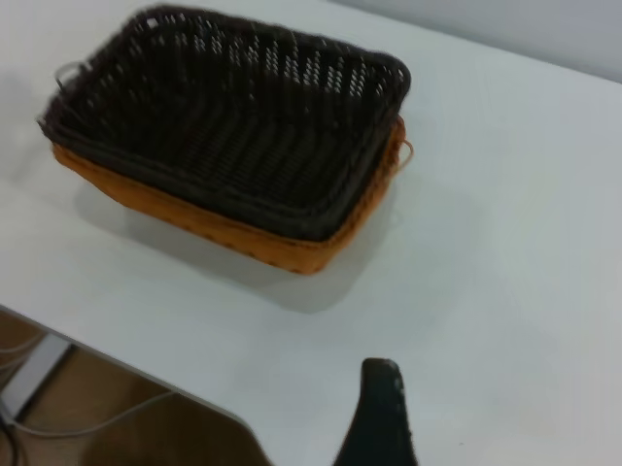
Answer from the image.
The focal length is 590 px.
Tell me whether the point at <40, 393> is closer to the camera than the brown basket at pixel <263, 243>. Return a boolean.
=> false
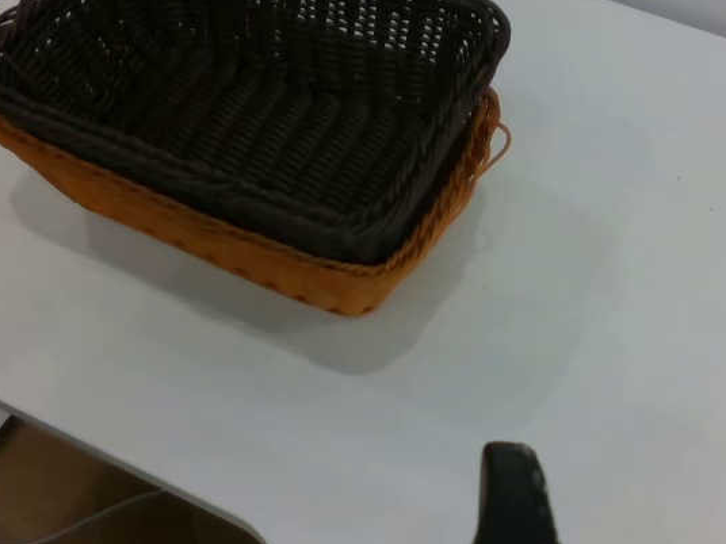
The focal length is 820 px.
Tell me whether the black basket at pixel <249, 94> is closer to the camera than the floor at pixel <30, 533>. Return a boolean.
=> true
